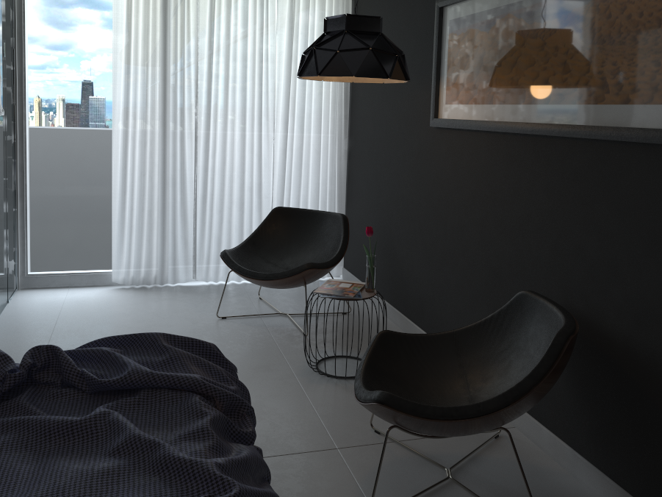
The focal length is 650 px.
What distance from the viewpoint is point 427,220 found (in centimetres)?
389

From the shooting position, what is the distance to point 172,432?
1.76 m

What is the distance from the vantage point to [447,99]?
11.7ft

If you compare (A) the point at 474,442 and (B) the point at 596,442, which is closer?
(B) the point at 596,442

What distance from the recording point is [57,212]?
4906 mm

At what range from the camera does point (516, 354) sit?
8.73ft

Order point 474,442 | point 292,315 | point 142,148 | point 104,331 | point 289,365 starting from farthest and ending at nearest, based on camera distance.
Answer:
point 142,148 > point 292,315 > point 104,331 > point 289,365 > point 474,442

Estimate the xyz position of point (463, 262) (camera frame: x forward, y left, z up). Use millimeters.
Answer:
(3479, -709, -70)

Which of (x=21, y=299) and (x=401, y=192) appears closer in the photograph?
(x=401, y=192)

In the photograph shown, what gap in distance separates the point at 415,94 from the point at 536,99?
4.33 feet

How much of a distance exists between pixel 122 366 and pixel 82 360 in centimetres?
21

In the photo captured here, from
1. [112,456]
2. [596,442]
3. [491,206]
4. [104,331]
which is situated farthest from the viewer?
[104,331]

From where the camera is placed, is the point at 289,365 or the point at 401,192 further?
the point at 401,192

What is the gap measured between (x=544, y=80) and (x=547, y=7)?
31 cm

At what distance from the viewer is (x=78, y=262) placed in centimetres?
503

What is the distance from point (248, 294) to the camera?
4.98m

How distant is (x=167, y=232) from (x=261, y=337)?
1.47 meters

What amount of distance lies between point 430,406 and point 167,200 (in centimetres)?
335

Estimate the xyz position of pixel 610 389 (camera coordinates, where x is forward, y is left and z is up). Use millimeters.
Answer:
(2440, -1028, -513)

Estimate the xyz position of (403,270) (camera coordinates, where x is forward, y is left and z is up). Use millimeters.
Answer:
(4284, -472, -139)

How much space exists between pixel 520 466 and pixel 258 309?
261 cm

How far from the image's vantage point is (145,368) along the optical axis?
6.34 feet

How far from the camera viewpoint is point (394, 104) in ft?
14.2
